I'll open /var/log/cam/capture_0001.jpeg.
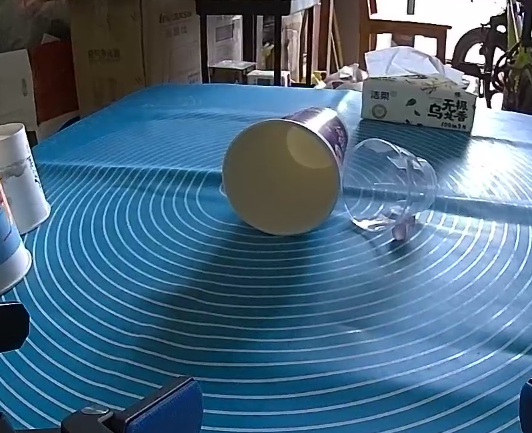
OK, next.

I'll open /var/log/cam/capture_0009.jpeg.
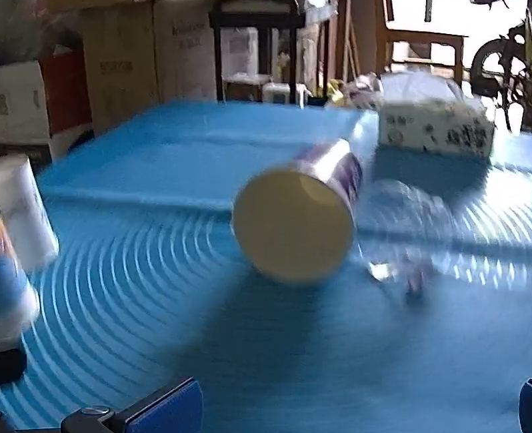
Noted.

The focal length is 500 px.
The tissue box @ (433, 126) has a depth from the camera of 51.2 cm.
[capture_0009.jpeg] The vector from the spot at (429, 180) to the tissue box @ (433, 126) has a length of 8.2 cm.
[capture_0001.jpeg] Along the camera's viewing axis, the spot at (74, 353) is 24.7 cm out.
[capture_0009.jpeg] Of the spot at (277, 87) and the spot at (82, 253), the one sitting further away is the spot at (277, 87).
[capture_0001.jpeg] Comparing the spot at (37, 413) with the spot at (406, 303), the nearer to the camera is the spot at (37, 413).
